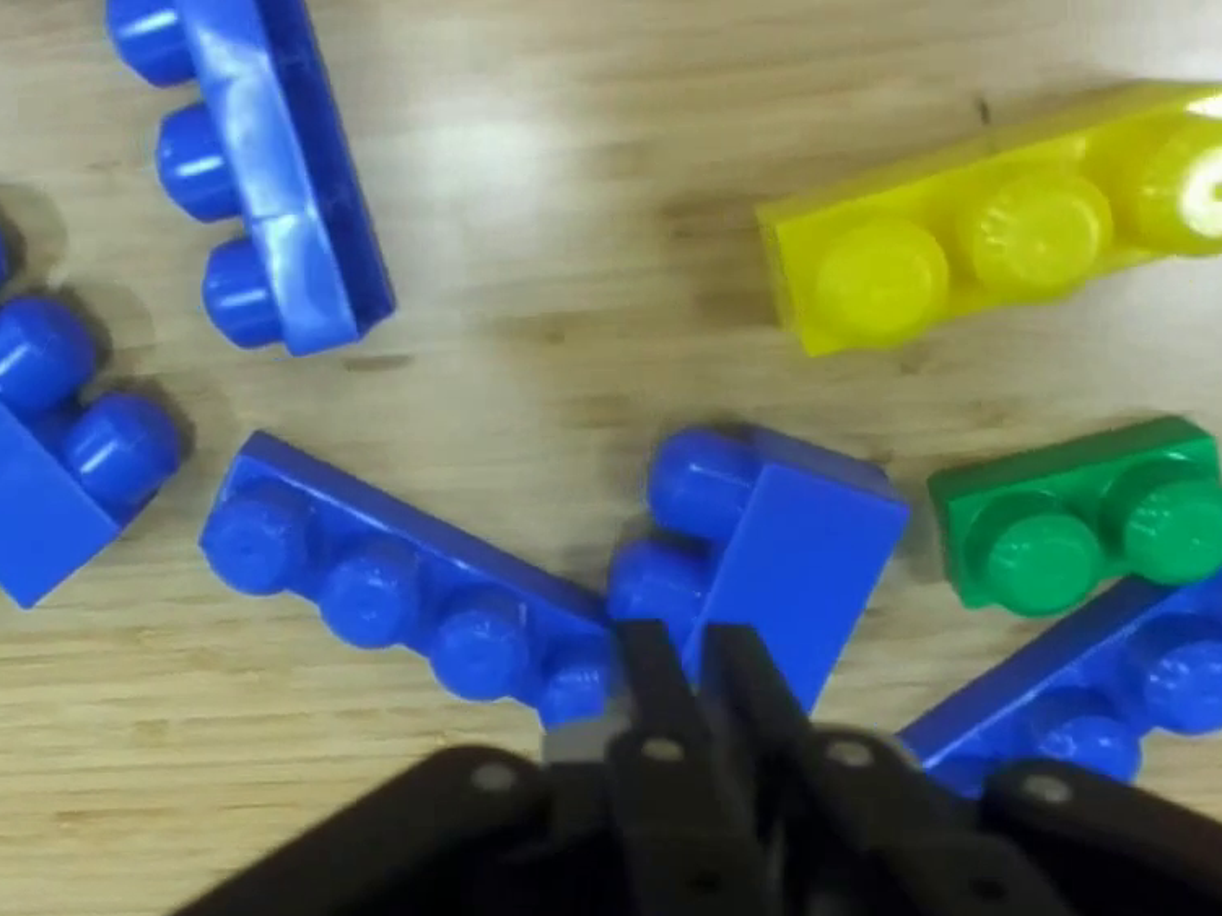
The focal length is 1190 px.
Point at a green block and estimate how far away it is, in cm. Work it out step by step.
Pixel: (1068, 514)
Endpoints: (1071, 441), (1104, 580)
Size in pixels = √((1104 - 1071)² + (580 - 441)²) = 143 px
Actual size ≈ 3.6 cm
Distance = focal length · actual size / size in pixels = 1190 · 3.6 / 143 = 30.0 cm
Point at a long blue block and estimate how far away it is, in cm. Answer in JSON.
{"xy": [410, 583], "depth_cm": 29.9}
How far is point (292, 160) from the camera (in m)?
0.27
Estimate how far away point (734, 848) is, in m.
0.10
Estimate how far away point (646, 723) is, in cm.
13.5
